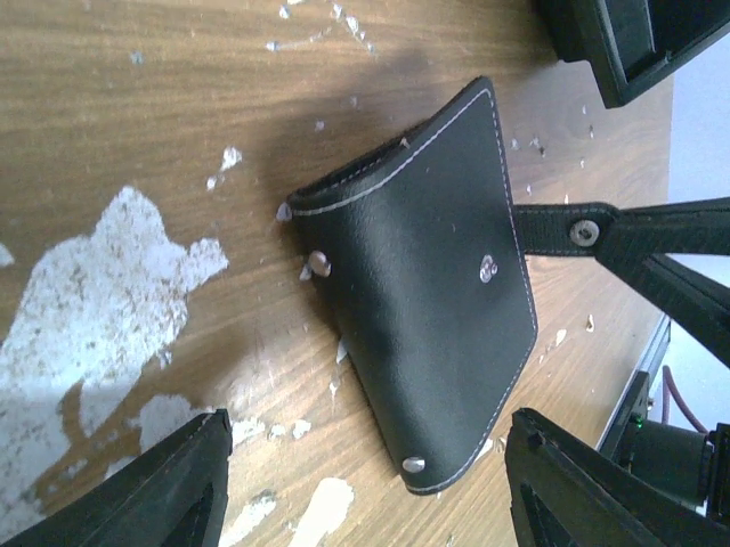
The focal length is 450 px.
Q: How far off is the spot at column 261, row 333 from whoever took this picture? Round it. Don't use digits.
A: ten centimetres
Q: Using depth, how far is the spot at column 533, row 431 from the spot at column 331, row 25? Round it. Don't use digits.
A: ten centimetres
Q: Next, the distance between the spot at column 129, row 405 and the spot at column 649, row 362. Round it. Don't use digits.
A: sixty centimetres
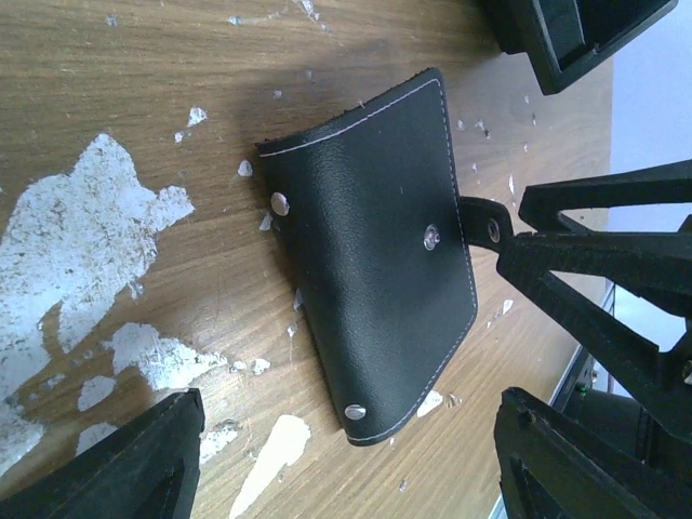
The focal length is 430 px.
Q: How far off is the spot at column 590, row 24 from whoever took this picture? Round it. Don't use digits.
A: twenty-one centimetres
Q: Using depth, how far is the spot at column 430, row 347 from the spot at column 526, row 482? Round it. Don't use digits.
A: seven centimetres
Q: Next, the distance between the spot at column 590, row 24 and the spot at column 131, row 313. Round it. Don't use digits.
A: twenty-five centimetres
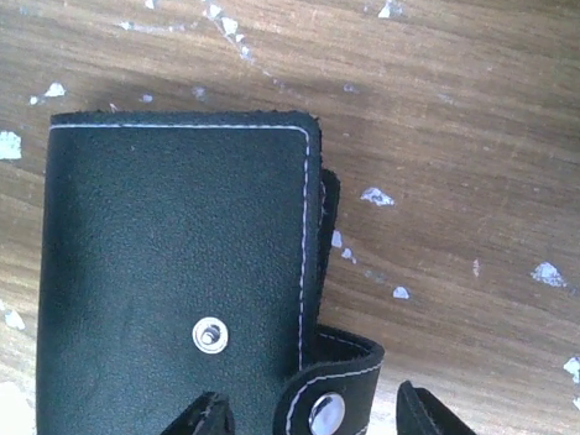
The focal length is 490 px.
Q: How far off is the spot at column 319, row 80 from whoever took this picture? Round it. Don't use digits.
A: thirteen centimetres
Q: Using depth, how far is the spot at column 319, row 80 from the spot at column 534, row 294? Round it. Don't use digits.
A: eight centimetres
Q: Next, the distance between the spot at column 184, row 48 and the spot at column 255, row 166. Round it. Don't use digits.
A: five centimetres
